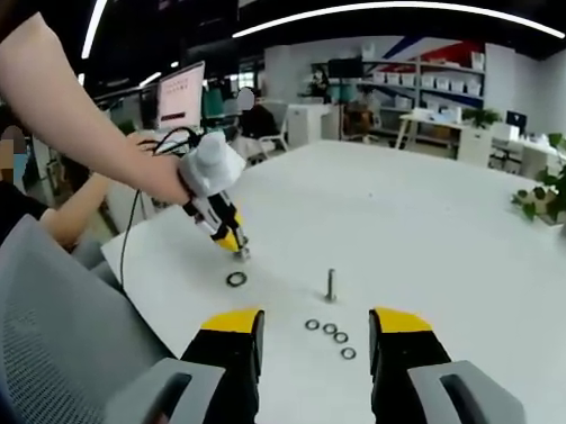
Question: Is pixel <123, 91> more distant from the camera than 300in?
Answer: no

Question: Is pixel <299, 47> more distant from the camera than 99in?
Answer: yes

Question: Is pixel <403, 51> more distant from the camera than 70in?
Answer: yes

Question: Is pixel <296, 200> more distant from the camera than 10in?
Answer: yes

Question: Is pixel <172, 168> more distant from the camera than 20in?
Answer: no

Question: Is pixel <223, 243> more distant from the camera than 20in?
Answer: no

